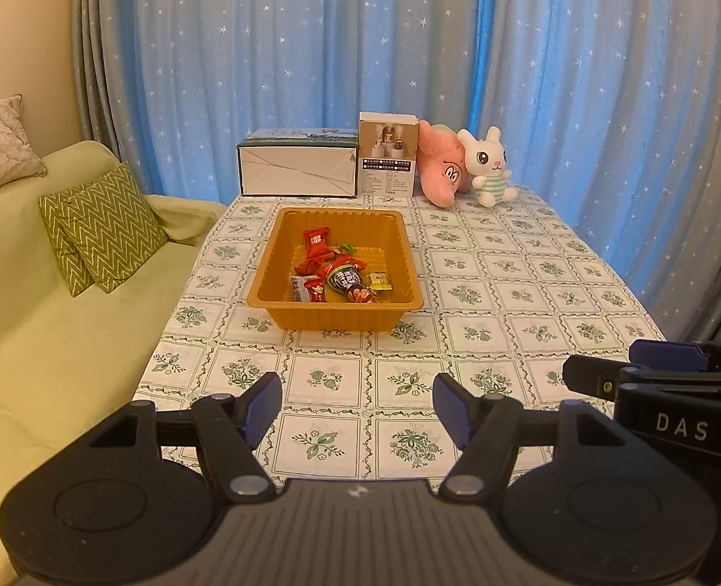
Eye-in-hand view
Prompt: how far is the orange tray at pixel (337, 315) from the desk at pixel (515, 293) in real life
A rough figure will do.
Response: About 307 mm.

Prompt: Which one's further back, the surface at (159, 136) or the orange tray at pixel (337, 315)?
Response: The surface at (159, 136).

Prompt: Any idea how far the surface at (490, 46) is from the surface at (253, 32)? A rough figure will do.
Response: About 716 mm.

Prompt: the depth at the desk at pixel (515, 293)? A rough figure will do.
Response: About 569 mm.

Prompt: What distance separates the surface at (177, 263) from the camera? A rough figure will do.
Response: About 1188 mm.

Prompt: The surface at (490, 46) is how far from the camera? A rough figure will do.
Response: About 781 mm.

